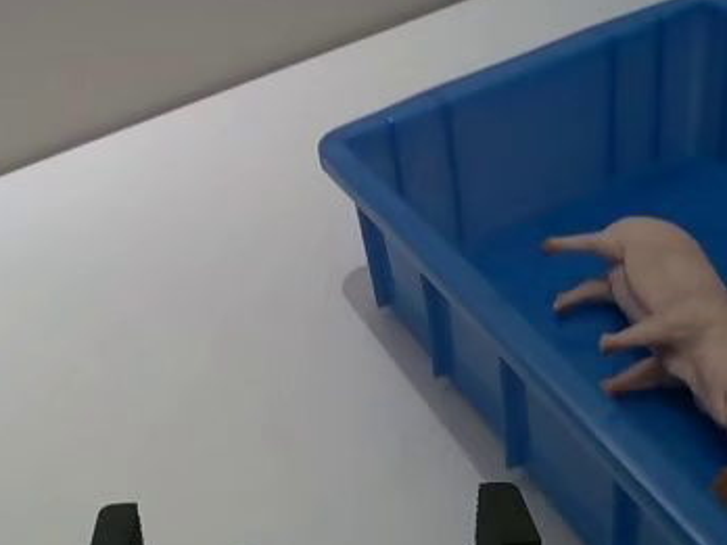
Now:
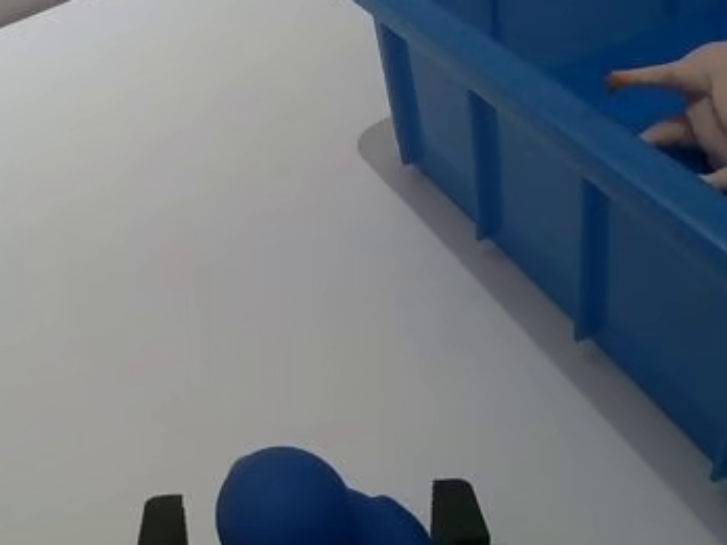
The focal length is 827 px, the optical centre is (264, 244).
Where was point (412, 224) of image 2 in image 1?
[383, 359]
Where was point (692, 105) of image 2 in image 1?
[611, 269]
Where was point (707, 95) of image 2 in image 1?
[621, 262]
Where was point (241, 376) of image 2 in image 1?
[234, 488]
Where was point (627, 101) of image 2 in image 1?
[560, 263]
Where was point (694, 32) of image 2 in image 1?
[627, 196]
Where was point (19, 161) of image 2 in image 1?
[54, 287]
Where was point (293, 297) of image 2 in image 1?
[281, 420]
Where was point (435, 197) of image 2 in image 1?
[404, 335]
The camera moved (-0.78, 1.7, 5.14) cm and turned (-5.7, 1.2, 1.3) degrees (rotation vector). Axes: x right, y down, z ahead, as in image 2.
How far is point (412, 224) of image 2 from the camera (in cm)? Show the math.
In image 1: (383, 359)
Lens distortion: small
Without the rotation = (383, 359) rotated by (5.7, -1.2, -1.3) degrees = (366, 273)
Shift in y = 273 - 224 = 49 px
Pixels from centre = 273 - 244 = 29 px
Depth = (focal length × move down - pixels from centre × move ahead) / shift = (827 × 1.7 - 29 × 5.14) / 49 = (1405.9 - 149.06) / 49 = 1256.84 / 49 = 25.6 cm
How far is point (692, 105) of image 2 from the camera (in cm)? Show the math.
In image 1: (611, 269)
Lens distortion: small
Without the rotation = (611, 269) rotated by (5.7, -1.2, -1.3) degrees = (591, 179)
Shift in x = 591 - 692 = -101 px
Pixels from centre = 591 - 264 = 327 px
Depth = (focal length × move right - pixels from centre × move ahead) / shift = (827 × (-0.78) - 327 × 5.14) / (-101) = (-645.06 - 1680.78) / (-101) = -2325.84 / (-101) = 23.0 cm
